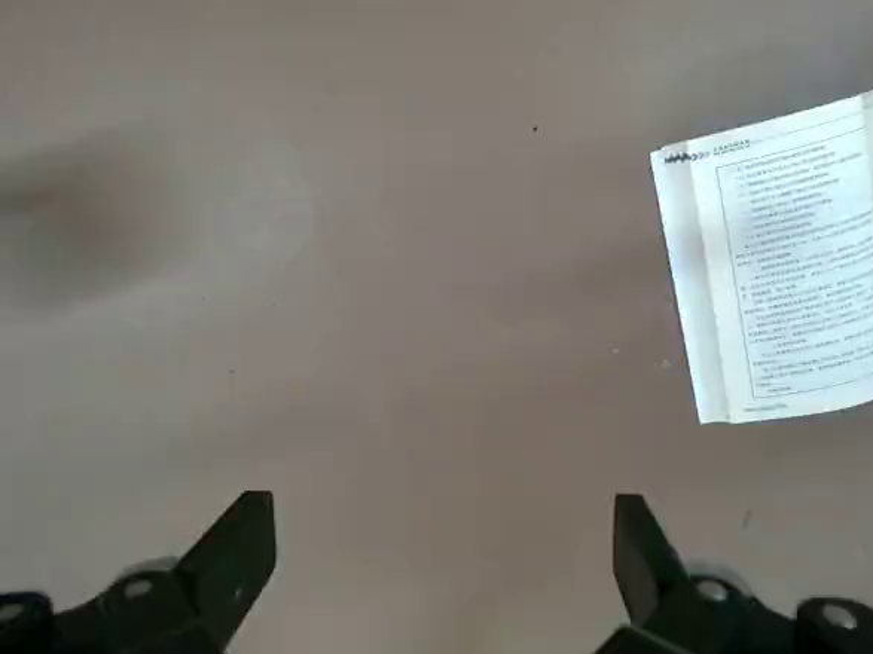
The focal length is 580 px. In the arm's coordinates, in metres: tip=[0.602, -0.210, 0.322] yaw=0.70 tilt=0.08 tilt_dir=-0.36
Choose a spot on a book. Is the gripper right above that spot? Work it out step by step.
Book: pixel (808, 220)
Going straight down, the gripper lands at: (459, 298)
Gap right in the picture ≈ 0.264 m
Gap up in the picture ≈ 0.064 m
Picture right, in the arm's axes = (cos(yaw), sin(yaw)) = (cos(0.70), sin(0.70)) = (0.765, 0.644)
Picture up, in the arm's axes = (-sin(yaw), cos(yaw)) = (-0.644, 0.765)
Move = gap right × picture right + gap up × picture up = 0.264 × (0.765, 0.644) + 0.064 × (-0.644, 0.765) = (0.161, 0.219) m
Goal = tip + move = (0.602, -0.210) + (0.161, 0.219) = (0.763, 0.009) m
Distance to move = √(0.161² + 0.219²) = 0.272 m
Lined up (within 0.02 m)? 0.272 ≥ 0.02, so no
